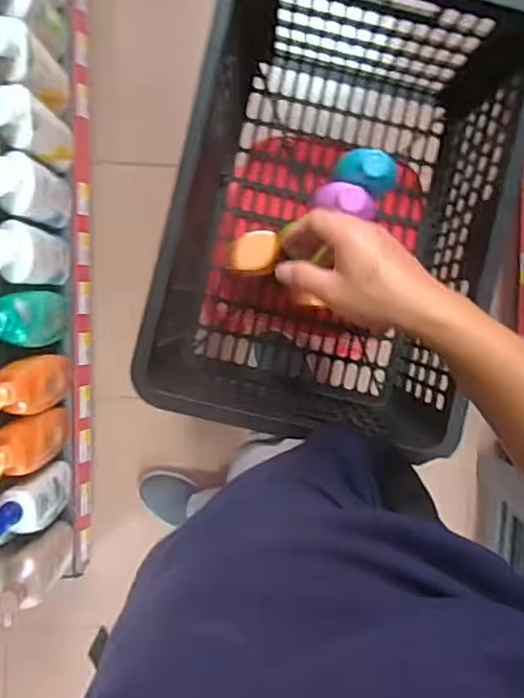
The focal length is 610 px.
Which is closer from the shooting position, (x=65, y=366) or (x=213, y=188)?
(x=213, y=188)

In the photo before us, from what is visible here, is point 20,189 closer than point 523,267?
Yes

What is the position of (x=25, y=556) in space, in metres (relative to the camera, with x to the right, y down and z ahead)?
(-0.409, 0.357, 1.088)

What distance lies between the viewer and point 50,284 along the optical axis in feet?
3.717

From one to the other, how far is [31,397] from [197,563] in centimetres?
70.8

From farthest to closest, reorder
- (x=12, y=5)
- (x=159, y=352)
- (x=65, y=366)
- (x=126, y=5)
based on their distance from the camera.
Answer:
(x=126, y=5)
(x=65, y=366)
(x=12, y=5)
(x=159, y=352)

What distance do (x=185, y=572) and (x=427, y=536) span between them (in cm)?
17.0

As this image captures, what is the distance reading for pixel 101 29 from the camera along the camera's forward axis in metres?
1.350

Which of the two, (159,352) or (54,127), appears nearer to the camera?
(159,352)

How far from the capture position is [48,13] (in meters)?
1.080

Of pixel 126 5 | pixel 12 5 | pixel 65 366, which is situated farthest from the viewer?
pixel 126 5

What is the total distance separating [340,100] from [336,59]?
0.056 metres

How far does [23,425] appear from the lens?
41.83 inches

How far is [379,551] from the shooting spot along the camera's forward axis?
400 mm

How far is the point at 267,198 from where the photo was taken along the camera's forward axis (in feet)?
2.919

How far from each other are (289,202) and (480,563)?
0.615 m

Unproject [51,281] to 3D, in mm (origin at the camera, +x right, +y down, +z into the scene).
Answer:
(-389, -126, 1135)

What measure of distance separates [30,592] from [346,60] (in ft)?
3.188

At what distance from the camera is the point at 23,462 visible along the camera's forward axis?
1.030 m

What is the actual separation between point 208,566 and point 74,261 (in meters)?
0.918

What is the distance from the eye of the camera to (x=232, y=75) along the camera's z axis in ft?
2.783

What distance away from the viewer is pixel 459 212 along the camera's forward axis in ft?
2.468

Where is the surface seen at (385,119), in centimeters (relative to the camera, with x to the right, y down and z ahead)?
(18.0, -33.6, 87.1)
